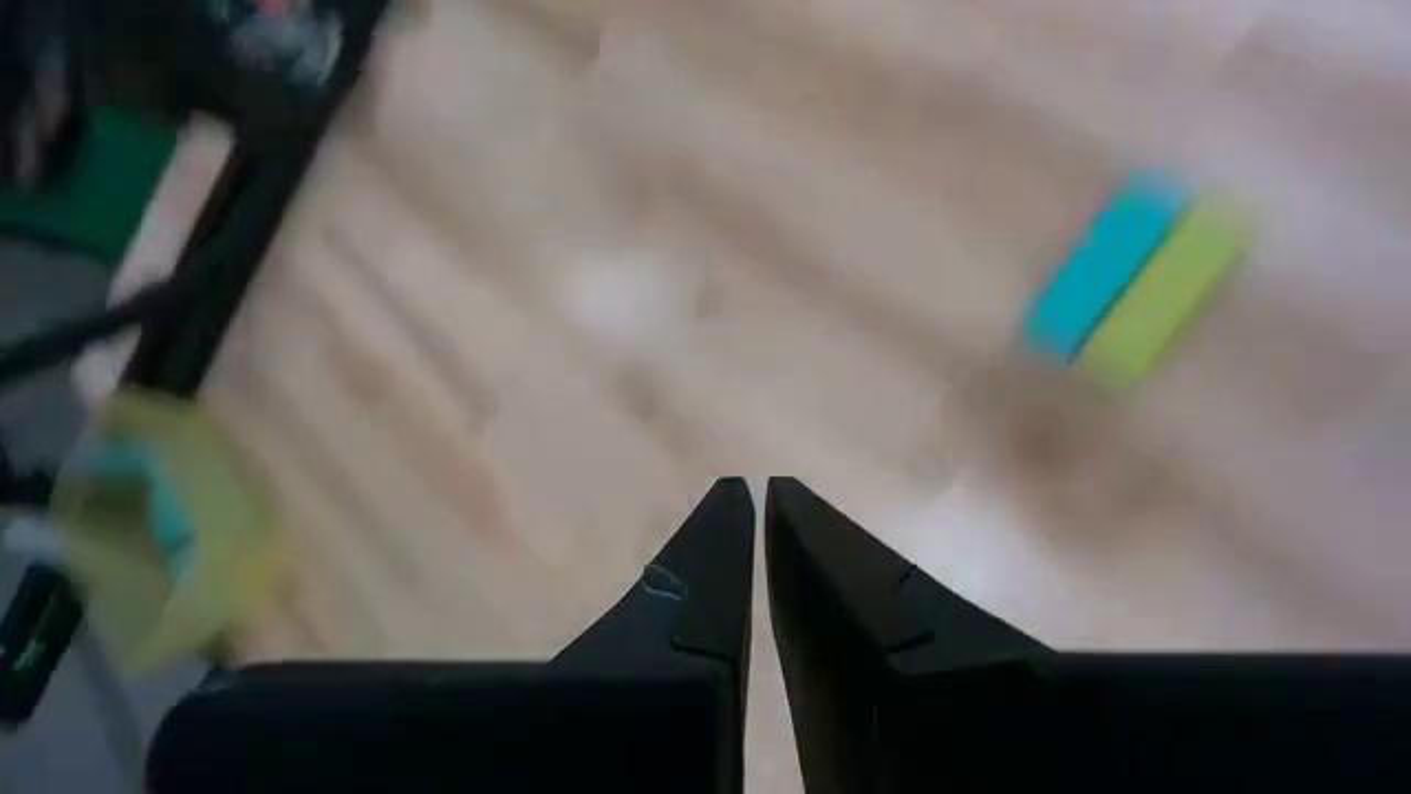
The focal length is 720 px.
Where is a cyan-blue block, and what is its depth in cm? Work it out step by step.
Location: (1143, 210)
Edges: (1038, 351), (1168, 178)
Apparent span = √((1168 - 1038)² + (351 - 178)²) = 216 px
True span ≈ 9.1 cm
Distance = focal length × true span / apparent span = 720 × 9.1 / 216 = 30.3 cm
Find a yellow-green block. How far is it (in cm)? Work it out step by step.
Location: (1202, 250)
Edges: (1099, 380), (1233, 210)
Apparent span = √((1233 - 1099)² + (380 - 210)²) = 216 px
True span ≈ 8.8 cm
Distance = focal length × true span / apparent span = 720 × 8.8 / 216 = 29.3 cm
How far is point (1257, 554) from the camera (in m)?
0.27
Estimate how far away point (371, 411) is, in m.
0.49
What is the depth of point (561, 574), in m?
0.41
